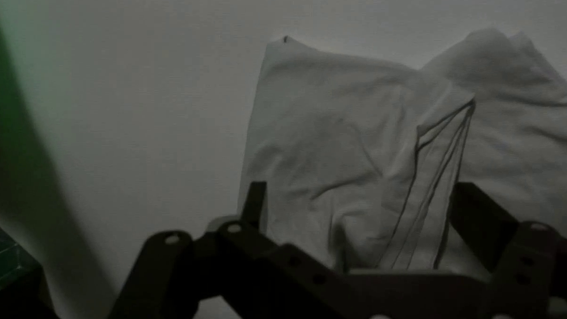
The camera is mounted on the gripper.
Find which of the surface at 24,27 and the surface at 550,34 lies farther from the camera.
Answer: Between the surface at 24,27 and the surface at 550,34, the one lying at greater depth is the surface at 24,27.
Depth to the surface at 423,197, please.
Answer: The surface at 423,197 sits 242 mm from the camera.
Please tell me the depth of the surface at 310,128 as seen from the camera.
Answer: The camera is separated from the surface at 310,128 by 269 mm.
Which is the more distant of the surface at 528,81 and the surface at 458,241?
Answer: Of the surface at 528,81 and the surface at 458,241, the one with the larger depth is the surface at 458,241.
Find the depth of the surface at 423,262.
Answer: In camera coordinates, the surface at 423,262 has a depth of 257 mm.
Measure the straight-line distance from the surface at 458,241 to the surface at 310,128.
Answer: The surface at 310,128 lies at a distance from the surface at 458,241 of about 136 mm.
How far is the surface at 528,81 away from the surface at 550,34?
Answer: The distance from the surface at 528,81 to the surface at 550,34 is 26 mm.
